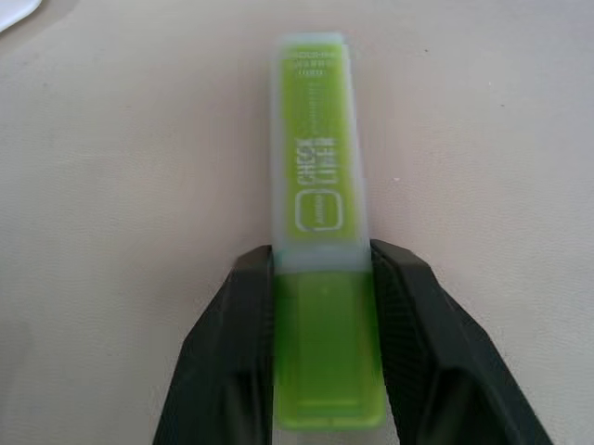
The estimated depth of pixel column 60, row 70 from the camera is 12.9 cm.
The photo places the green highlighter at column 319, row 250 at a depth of 8.5 cm.
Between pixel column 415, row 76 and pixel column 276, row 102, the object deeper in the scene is pixel column 415, row 76.
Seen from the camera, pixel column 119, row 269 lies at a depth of 10.0 cm.
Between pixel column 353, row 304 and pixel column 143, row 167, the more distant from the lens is pixel column 143, row 167.
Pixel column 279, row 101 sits 9.9 cm from the camera.
